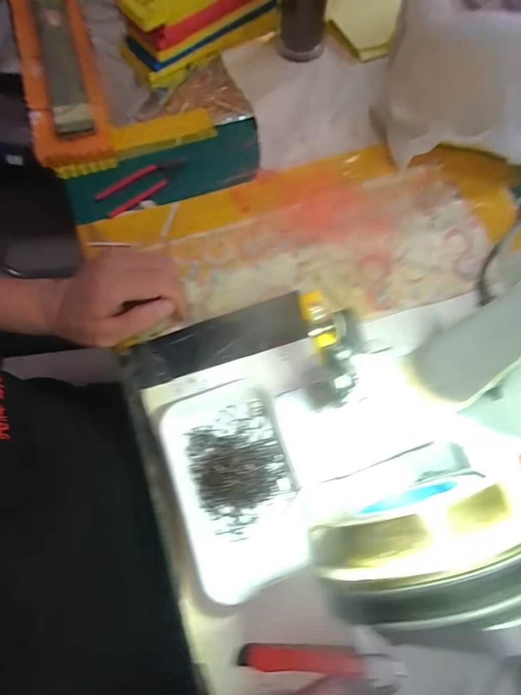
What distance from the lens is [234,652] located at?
28.3cm

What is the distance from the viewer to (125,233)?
432 mm

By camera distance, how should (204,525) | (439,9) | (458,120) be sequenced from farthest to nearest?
(458,120) > (439,9) > (204,525)

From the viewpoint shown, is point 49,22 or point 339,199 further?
point 49,22

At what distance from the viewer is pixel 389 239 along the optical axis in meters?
0.434

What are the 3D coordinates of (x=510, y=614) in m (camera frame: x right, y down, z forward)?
(0.090, 0.097, 0.127)

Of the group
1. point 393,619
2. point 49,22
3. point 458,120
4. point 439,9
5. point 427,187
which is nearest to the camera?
point 393,619

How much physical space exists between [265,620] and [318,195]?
44.1cm

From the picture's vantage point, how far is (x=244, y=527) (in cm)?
31.5

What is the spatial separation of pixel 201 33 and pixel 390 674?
2.332 feet

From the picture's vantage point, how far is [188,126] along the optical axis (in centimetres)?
49.1

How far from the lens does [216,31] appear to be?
53.3 cm

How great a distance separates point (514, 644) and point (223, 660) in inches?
9.75

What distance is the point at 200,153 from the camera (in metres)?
0.481

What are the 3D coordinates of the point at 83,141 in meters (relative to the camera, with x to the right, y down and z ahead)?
(-0.203, -0.232, 0.447)

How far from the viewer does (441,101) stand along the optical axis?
15.88 inches

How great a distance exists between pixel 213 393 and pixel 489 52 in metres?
0.398

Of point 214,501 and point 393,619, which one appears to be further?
point 214,501

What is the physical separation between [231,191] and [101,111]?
17.6 centimetres

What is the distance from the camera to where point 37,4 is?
505mm

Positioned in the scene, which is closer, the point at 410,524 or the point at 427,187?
the point at 410,524

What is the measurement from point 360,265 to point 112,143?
0.335 metres

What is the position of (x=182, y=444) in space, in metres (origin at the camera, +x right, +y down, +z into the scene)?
(-0.073, 0.093, 0.343)
